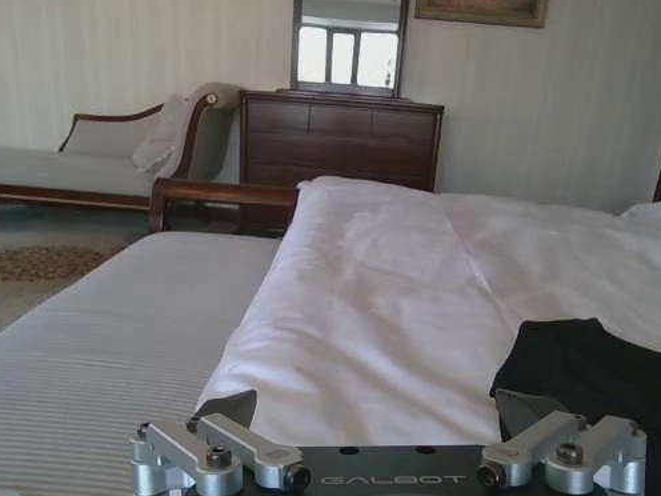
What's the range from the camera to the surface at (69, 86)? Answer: Looks like 344.2 cm.
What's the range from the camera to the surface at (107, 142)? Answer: Looks like 337.0 cm.
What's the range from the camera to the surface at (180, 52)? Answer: Looks like 336.4 cm.
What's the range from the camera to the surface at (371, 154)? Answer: Looks like 299.5 cm.
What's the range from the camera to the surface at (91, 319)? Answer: Looks like 95.5 cm.
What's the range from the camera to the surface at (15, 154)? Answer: Looks like 321.1 cm.
